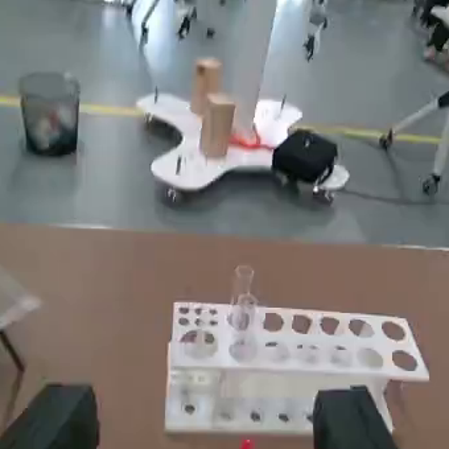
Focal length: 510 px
**To back away from the white rack at x=305, y=350, should the gripper move toward the left or right side of the image?
[A] left
[B] right**
A

**Suppose another picture is butted against this photo's left edge. Is the white rack at x=305, y=350 nearer that shared border than the opposite edge?
[A] yes
[B] no**
B

